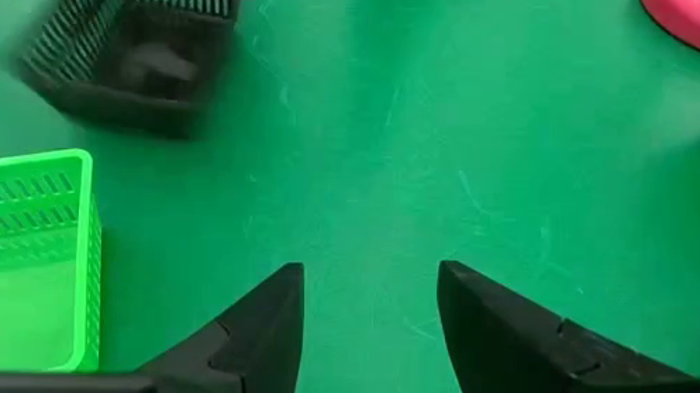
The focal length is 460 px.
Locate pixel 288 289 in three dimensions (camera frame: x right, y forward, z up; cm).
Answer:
(-1.2, 8.6, -1.8)

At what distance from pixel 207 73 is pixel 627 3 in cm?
37.8

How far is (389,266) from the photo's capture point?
263 millimetres

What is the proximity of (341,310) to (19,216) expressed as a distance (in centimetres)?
18.5

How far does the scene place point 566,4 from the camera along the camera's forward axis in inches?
16.43

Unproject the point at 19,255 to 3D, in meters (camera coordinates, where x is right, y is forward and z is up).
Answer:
(-0.186, 0.243, -0.033)

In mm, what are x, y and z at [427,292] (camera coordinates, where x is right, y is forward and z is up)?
(43, 257, -54)

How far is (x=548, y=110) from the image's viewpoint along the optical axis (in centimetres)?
34.3

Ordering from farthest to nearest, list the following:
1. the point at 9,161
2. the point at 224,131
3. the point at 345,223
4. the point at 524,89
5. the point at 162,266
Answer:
the point at 524,89 → the point at 224,131 → the point at 345,223 → the point at 162,266 → the point at 9,161

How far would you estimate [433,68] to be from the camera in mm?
358

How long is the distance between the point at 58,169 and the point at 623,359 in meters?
0.24

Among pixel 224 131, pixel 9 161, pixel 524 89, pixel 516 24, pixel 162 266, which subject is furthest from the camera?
pixel 516 24

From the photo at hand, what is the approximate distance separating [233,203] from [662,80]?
347 mm

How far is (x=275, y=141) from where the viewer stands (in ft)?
1.00

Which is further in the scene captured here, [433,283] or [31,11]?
[31,11]

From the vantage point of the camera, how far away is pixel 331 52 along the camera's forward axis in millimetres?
357

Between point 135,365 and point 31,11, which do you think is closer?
point 135,365

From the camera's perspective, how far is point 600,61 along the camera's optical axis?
37.9cm

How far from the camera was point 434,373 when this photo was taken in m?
0.23

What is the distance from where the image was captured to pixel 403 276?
0.856ft

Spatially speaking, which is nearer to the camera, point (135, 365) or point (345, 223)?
point (135, 365)

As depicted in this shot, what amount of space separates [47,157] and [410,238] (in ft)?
0.66

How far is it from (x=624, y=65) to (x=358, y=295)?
29.7 cm
